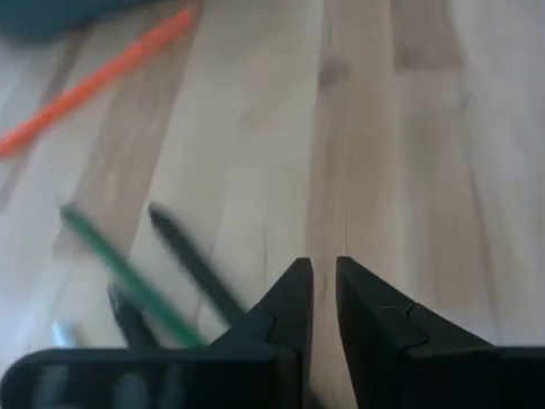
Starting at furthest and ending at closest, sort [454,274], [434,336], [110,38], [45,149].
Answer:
[110,38] > [45,149] > [454,274] > [434,336]

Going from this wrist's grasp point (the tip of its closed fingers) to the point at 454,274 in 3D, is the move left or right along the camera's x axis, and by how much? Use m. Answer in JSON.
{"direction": "right", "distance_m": 0.060}

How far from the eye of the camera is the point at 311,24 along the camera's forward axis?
241 millimetres

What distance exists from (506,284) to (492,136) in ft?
0.241

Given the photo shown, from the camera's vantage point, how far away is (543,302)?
136 mm

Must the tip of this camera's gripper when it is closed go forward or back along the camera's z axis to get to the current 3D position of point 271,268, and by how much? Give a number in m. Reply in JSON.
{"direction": "forward", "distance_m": 0.058}

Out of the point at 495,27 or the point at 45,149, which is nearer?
the point at 495,27

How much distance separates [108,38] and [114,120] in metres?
0.088

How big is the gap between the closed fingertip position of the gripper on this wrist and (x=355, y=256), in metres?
0.057

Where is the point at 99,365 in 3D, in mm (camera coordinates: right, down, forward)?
(-17, 15, 36)

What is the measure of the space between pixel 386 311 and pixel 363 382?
0.022 metres

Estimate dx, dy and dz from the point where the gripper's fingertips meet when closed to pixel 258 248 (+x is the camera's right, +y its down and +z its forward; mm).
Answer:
(-22, 1, 64)

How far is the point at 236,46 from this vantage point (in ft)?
0.806

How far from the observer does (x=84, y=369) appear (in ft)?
0.118

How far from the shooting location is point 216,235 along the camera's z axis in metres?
0.180

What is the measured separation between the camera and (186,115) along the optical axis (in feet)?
0.736

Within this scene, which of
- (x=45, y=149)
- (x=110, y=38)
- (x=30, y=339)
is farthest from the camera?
(x=110, y=38)

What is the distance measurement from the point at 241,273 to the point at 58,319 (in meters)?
0.090

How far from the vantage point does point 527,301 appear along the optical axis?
137 mm

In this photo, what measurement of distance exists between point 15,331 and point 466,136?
237 mm

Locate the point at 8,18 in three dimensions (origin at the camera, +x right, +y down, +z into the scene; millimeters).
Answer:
(-187, -132, 268)

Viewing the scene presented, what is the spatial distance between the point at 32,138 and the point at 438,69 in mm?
253

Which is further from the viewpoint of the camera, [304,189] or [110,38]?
[110,38]

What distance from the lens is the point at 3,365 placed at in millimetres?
172

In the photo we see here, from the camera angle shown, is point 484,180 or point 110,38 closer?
point 484,180

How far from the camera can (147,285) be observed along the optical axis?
17.2 cm

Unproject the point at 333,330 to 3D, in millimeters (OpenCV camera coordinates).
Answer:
(25, 51, 148)
